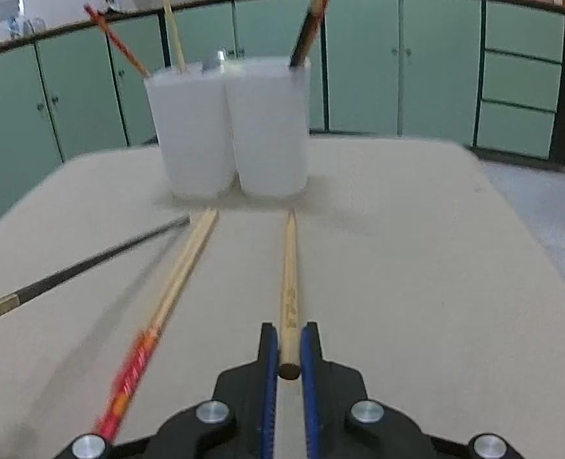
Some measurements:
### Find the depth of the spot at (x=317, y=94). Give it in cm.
186.6 centimeters.

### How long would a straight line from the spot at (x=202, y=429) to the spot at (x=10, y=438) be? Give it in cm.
18.3 centimeters.

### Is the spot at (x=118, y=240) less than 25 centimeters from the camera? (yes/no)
No.

